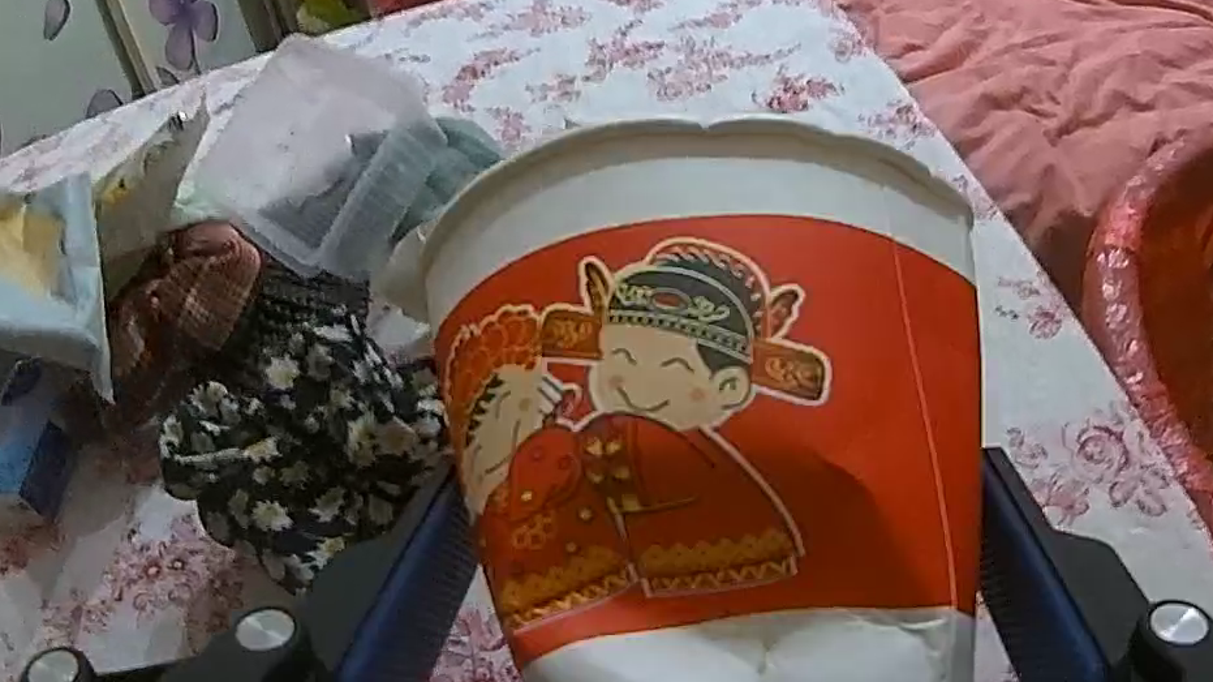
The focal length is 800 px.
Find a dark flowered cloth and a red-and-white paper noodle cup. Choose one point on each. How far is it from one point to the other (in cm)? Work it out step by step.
Dark flowered cloth: pixel (300, 437), depth ≈ 16.7 cm
Red-and-white paper noodle cup: pixel (713, 425), depth ≈ 8.9 cm
Offset across the image ≈ 10.1 cm
Depth offset = 16.7 − 8.9 = 7.8 cm
Distance = √(offset across the image² + depth offset²) = √(10.1² + 7.8²) = 12.8 cm
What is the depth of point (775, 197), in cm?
10.6
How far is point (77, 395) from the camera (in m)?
0.213
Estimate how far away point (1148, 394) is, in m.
0.206
